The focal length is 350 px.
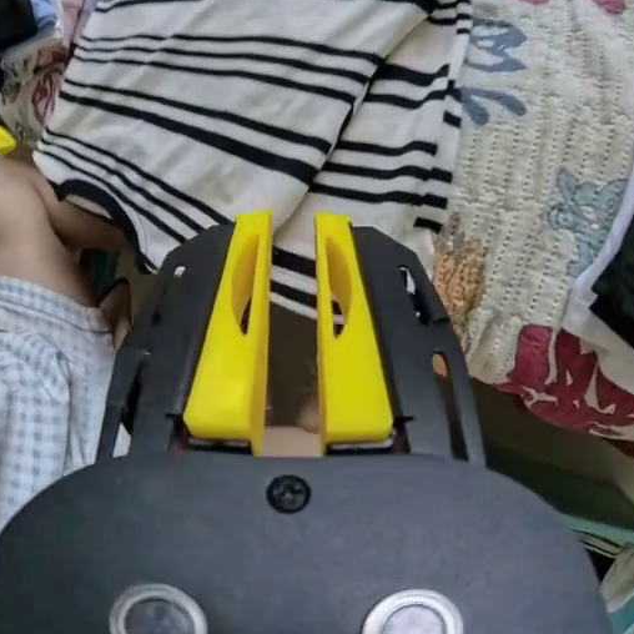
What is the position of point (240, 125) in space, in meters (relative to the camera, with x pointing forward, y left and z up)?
(0.267, 0.066, 0.163)

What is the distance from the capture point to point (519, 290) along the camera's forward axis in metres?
0.229

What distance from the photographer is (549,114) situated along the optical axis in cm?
19.3

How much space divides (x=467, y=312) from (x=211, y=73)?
31.4 cm

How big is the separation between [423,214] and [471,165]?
0.174 feet

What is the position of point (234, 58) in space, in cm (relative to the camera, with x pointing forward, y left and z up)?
(26.0, 7.6, 23.7)

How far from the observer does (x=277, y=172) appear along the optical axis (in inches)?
10.15

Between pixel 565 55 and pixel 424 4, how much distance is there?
12.1 cm

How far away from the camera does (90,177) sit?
36.7 cm

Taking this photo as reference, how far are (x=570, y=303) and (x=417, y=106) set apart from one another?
176 millimetres

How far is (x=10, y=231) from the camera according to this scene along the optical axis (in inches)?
16.27

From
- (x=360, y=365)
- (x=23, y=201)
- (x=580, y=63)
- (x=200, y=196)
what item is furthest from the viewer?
(x=23, y=201)

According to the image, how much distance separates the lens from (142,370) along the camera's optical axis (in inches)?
2.84

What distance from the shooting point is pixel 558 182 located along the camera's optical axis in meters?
0.202

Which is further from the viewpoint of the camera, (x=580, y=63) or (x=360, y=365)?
(x=580, y=63)

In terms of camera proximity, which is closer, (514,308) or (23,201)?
(514,308)

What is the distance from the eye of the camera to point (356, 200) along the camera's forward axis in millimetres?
242

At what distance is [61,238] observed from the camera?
0.496 meters

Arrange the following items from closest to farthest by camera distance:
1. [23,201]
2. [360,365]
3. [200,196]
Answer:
[360,365] → [200,196] → [23,201]

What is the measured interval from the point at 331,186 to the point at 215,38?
0.213 m

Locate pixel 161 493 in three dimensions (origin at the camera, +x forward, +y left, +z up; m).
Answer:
(0.051, 0.023, -0.029)

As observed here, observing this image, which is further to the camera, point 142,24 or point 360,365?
point 142,24

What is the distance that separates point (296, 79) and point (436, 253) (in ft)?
0.582
